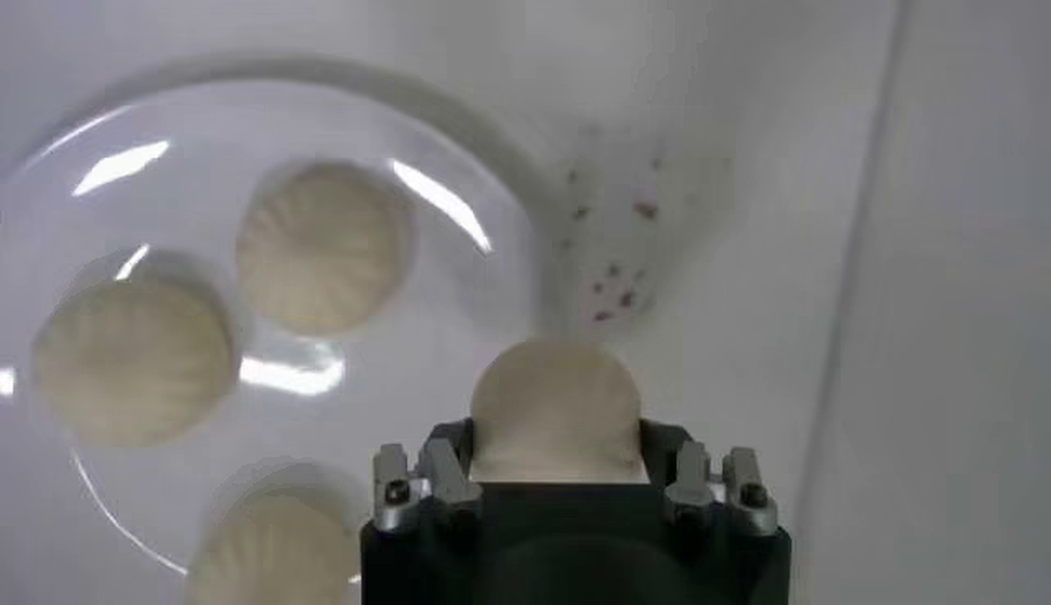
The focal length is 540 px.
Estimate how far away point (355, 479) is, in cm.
34.3
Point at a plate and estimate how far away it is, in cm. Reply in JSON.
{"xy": [125, 203], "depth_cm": 29.2}
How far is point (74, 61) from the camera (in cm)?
29.2
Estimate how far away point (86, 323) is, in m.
0.293
